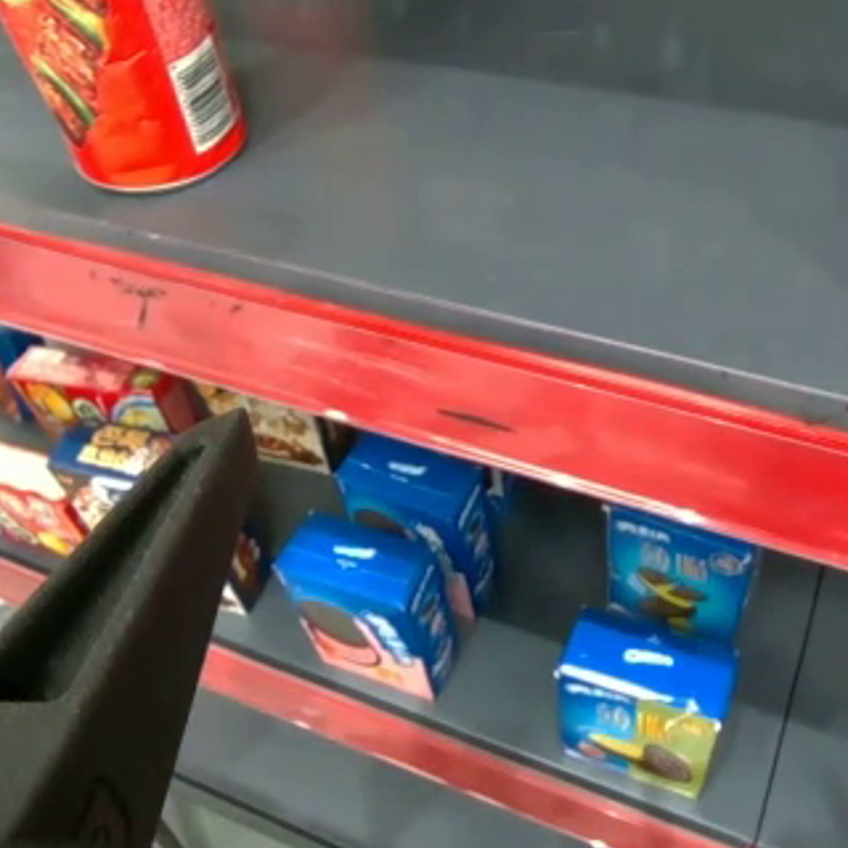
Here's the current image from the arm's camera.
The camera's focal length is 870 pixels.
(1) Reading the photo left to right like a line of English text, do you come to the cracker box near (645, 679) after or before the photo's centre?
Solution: After.
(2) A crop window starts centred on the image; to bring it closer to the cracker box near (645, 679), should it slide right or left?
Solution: Right.
